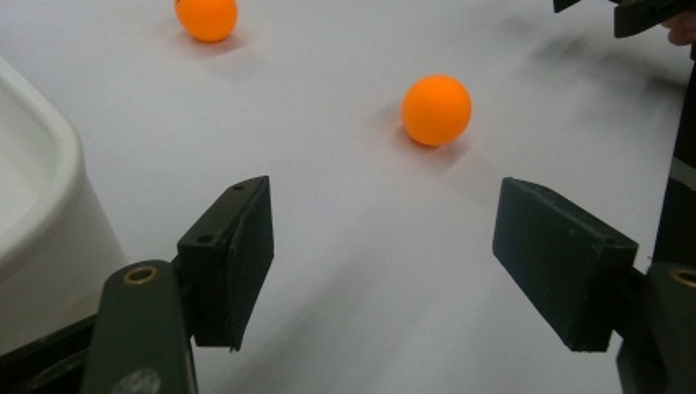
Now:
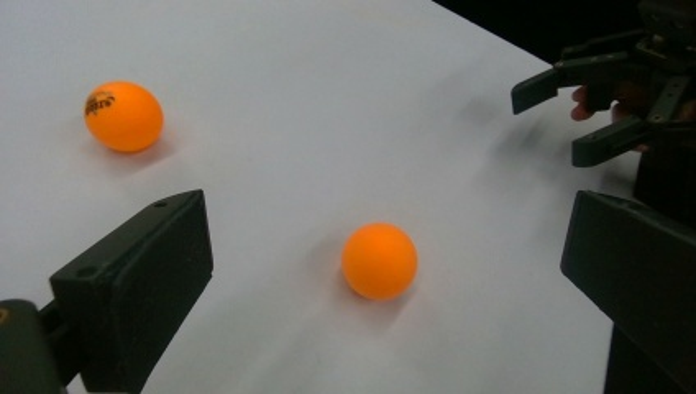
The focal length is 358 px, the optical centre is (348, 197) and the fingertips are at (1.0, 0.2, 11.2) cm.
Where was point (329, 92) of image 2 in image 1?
[377, 11]
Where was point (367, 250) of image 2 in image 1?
[425, 98]
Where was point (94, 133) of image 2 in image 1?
[182, 22]
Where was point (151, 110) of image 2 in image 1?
[228, 3]
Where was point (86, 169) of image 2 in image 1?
[175, 54]
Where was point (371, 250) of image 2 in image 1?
[431, 93]
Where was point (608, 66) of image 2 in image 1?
out of view
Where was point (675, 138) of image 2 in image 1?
out of view
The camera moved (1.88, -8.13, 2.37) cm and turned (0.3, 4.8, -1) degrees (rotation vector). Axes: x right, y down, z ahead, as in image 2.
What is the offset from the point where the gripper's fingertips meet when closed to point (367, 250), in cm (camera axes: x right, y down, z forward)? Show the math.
Same point in image 1: (425, 98)
Lens distortion: small
Without the rotation = (425, 98) rotated by (-0.3, -4.8, 1) degrees = (396, 103)
Shift in y = 103 - 250 = -147 px
Pixels from centre = 103 - 197 = -94 px
Depth = (focal length * move down - pixels from centre * move ahead) / shift = (358 * (-8.13) - (-94) * 2.37) / (-147) = (-2910.54 - (-222.78)) / (-147) = -2687.76 / (-147) = 18.3 cm
Right of the camera = (x - centre x) * depth / focal length = (367 - 348) * 18.3 / 358 = 1.0 cm
Down from the camera = (y - centre y) * depth / focal length = (250 - 197) * 18.3 / 358 = 2.7 cm
Offset = (right, down, depth) - fingertips = (1.0, 2.7, 18.3) - (1.0, 0.2, 11.2) = (0.0, 2.5, 7.1) cm
Would the fingertips close on that exact spot? no
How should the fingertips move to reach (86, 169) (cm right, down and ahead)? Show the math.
Same point in image 1: (175, 54)
Lens distortion: small
Without the rotation = (175, 54) rotated by (-0.3, -4.8, 1) degrees = (139, 46)
Shift in y = 46 - 169 = -123 px
Pixels from centre = 46 - 197 = -151 px
Depth = (focal length * move down - pixels from centre * move ahead) / shift = (358 * (-8.13) - (-151) * 2.37) / (-123) = (-2910.54 - (-357.87)) / (-123) = -2552.67 / (-123) = 20.8 cm
Right of the camera ~ -15.4 cm
Down from the camera ~ -1.6 cm
Offset = (right, down, depth) - fingertips = (-15.4, -1.6, 20.8) - (1.0, 0.2, 11.2) = (-16.4, -1.8, 9.6) cm
Would the fingertips close on that exact spot? no
